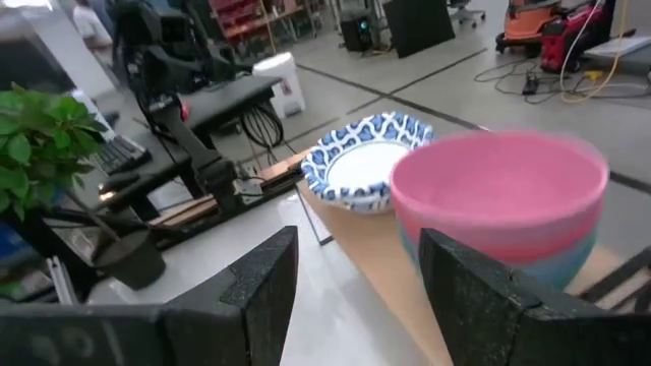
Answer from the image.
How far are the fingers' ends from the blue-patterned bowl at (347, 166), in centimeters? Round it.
approx. 40 cm
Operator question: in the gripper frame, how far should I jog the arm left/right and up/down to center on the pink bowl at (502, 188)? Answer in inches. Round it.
right by 6 in, then down by 2 in
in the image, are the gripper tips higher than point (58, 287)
yes
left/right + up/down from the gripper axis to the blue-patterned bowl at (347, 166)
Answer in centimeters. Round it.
right by 2 cm, then down by 10 cm
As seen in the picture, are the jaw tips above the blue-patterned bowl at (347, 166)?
no
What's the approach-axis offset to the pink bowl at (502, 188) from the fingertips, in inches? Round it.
approx. 7 in
